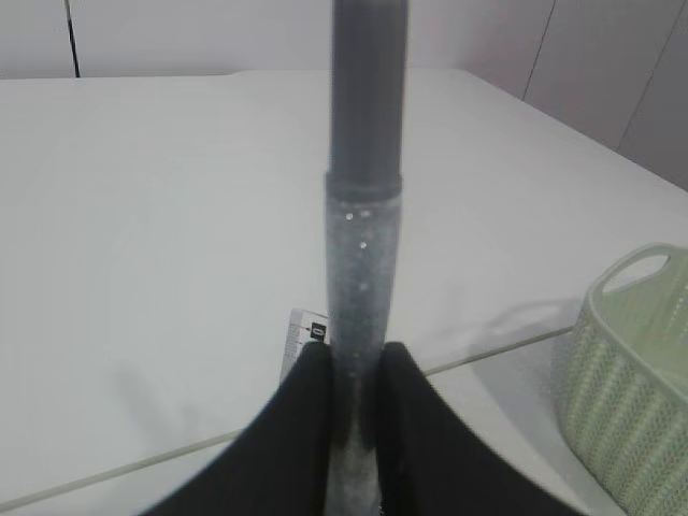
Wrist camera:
The scene depth at the silver glitter glue pen near [364, 268] is 10.0 cm.
The camera is separated from pixel [340, 199] by 9.6 cm.
From the lens, pixel [557, 25] is about 96.5 cm away.
Pixel [359, 364] is at a depth of 10.8 cm.
The distance from the camera to pixel [483, 273] is 44.2 cm.
